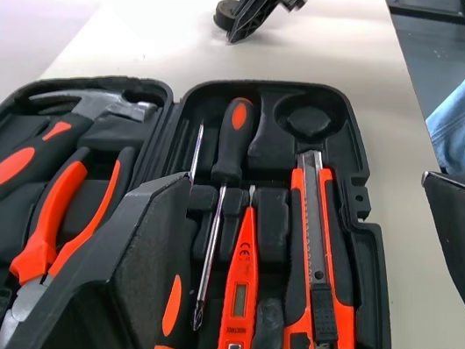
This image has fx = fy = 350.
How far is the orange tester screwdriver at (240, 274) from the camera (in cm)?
19.8
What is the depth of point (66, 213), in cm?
22.2
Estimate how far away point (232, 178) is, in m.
0.238
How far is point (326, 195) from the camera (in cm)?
23.0
